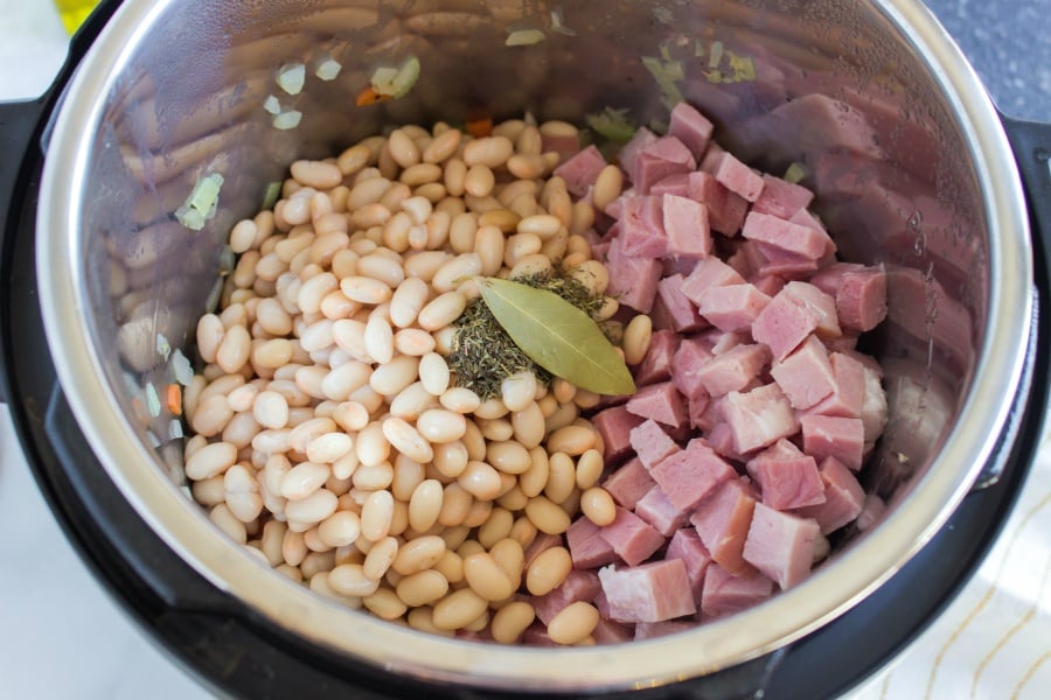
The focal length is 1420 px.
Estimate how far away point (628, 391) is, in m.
0.436
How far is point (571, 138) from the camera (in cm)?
49.6
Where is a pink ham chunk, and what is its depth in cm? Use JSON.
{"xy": [647, 592], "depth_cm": 39.3}
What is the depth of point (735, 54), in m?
0.452
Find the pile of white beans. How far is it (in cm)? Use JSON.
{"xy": [387, 393], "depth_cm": 42.3}
